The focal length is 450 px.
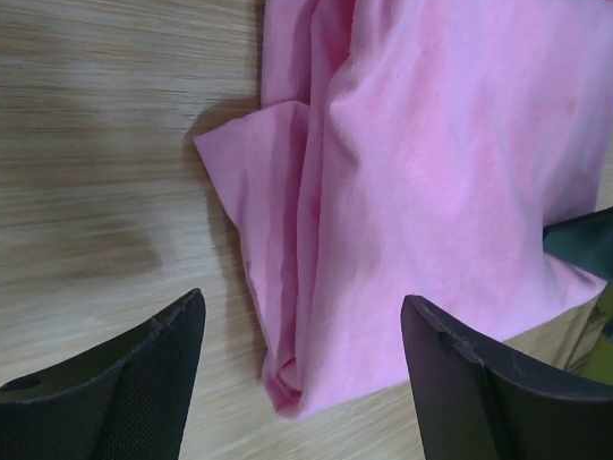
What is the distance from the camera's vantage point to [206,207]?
160mm

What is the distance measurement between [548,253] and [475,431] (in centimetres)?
20.0

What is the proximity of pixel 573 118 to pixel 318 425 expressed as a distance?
8.84 inches

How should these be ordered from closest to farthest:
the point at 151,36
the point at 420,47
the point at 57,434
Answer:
the point at 57,434 < the point at 151,36 < the point at 420,47

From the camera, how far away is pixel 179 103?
0.456ft

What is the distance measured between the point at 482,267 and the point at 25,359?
0.191 m

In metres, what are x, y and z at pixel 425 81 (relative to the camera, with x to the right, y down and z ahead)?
(0.042, -0.053, 0.159)

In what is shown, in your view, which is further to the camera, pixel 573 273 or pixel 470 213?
pixel 573 273

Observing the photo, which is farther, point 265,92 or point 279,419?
point 279,419

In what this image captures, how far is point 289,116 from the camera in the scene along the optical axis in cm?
15.8

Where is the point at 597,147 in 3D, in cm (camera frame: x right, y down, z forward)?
(17.5, -4.9, 26.3)

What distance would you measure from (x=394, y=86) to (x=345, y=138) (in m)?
0.026

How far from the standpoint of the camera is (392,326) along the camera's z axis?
0.610ft

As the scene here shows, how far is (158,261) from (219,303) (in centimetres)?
3.5

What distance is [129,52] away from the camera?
0.411 feet

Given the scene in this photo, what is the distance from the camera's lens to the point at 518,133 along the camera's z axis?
21.0 centimetres

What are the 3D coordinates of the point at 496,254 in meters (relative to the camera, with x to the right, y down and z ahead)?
(0.094, 0.012, 0.218)

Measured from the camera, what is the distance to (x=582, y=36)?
0.212m

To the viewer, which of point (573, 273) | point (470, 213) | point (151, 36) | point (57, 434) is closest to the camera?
point (57, 434)

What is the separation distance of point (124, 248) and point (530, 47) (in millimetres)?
185

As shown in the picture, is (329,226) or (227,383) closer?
(329,226)

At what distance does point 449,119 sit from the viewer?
174 mm

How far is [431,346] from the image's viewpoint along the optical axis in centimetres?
11.1
